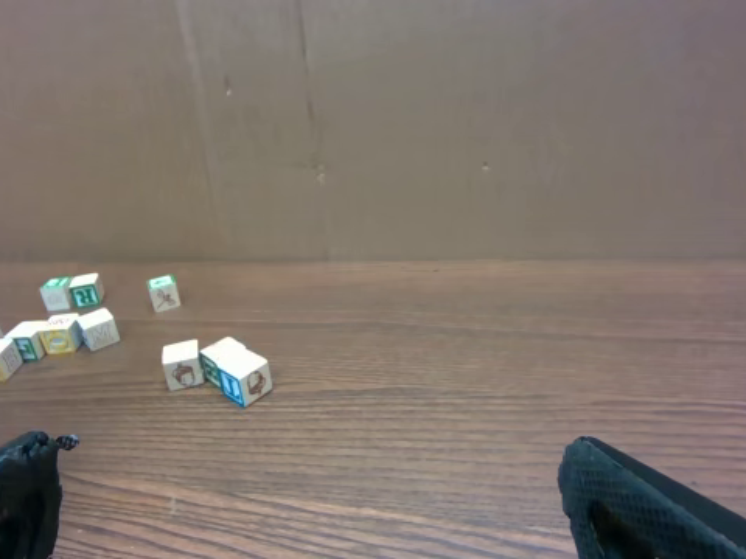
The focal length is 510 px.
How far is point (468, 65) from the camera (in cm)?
52.3
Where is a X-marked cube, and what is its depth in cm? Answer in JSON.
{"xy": [24, 334], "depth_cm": 50.1}
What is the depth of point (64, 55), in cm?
63.4
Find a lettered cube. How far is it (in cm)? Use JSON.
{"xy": [100, 334], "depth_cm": 50.9}
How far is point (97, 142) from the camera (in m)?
0.677
